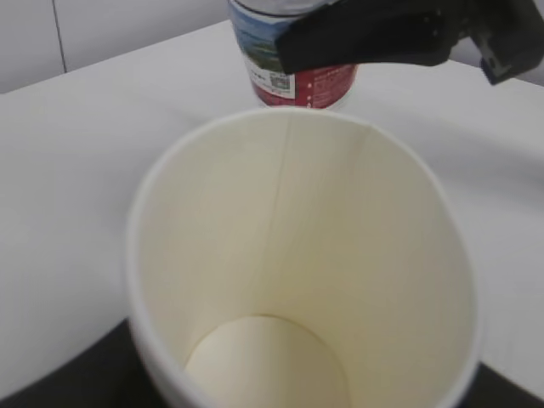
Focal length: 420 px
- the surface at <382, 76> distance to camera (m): 0.531
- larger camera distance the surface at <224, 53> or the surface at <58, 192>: surface at <224, 53>
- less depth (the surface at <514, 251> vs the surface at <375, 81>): surface at <514, 251>
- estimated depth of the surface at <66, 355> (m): 0.186
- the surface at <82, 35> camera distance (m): 0.432
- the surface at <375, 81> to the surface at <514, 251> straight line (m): 0.285
